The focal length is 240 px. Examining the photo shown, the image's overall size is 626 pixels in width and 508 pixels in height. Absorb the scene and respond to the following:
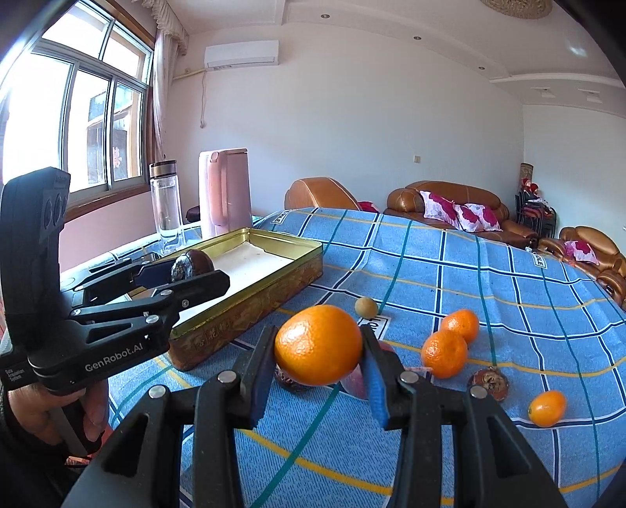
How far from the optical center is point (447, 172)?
2700 millimetres

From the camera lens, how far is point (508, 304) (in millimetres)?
298

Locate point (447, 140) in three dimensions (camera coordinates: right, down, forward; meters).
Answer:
(1.756, -1.719, 2.519)

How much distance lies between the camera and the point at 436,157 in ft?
8.54

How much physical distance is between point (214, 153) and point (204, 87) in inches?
95.82

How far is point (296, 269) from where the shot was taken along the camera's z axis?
33.2 centimetres

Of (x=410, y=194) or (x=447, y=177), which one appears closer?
(x=410, y=194)

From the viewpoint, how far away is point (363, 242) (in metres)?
0.49

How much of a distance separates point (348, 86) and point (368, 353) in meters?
2.93

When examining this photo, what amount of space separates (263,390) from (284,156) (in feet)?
8.64

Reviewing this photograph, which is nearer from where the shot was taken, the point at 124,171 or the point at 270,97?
the point at 124,171

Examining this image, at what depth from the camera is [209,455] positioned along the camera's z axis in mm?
40

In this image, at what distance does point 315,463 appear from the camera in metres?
0.13

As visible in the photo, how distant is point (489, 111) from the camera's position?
2.37 metres

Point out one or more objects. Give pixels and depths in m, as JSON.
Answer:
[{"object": "orange", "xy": [319, 344], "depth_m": 0.091}]

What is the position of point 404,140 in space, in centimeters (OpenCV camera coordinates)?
(107.3, -156.2, 247.3)

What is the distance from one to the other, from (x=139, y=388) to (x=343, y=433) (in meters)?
0.19

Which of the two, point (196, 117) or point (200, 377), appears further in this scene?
point (196, 117)
